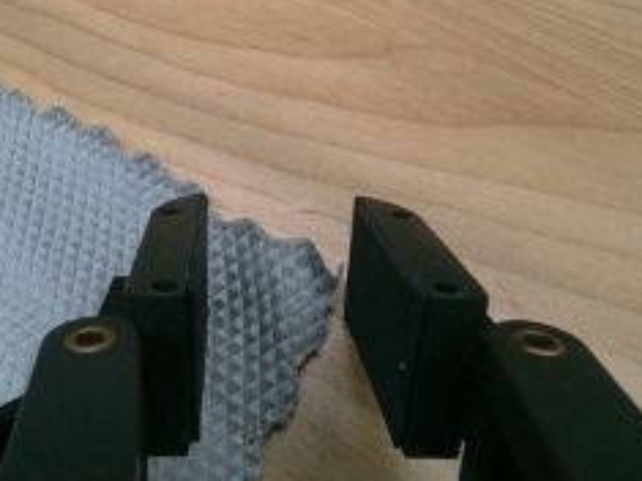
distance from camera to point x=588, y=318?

11 cm

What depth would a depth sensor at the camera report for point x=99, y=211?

12 cm

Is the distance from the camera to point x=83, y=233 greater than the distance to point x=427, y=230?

Yes

